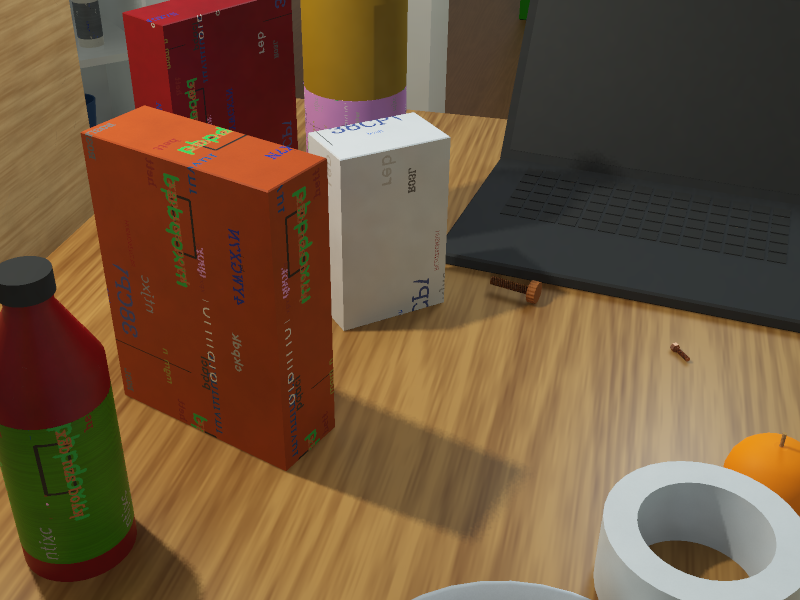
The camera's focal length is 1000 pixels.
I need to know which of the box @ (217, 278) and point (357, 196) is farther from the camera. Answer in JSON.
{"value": "point (357, 196)"}

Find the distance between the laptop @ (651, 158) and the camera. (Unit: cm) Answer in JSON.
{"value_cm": 102.7}

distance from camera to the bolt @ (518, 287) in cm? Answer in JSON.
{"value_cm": 84.8}

